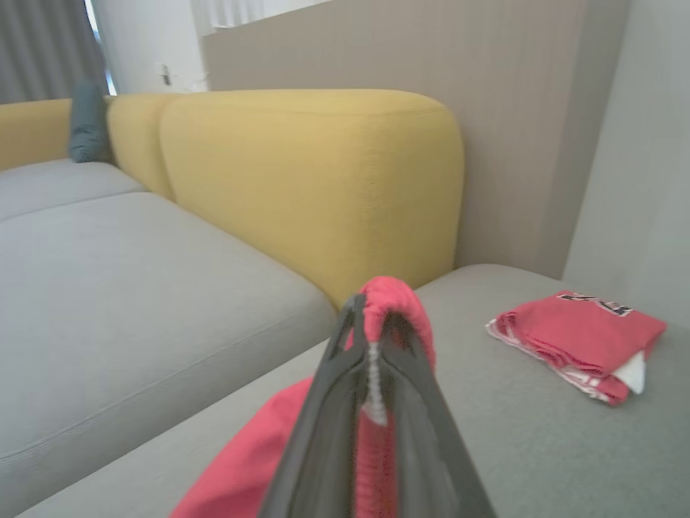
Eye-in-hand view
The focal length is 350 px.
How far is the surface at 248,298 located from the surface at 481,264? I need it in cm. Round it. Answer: 48 cm
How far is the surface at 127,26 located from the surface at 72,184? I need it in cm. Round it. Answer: 131 cm
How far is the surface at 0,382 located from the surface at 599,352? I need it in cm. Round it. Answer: 79 cm
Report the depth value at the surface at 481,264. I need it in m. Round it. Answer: 0.73 m
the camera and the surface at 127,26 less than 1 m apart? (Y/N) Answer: N
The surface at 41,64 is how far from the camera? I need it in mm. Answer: 2685 mm
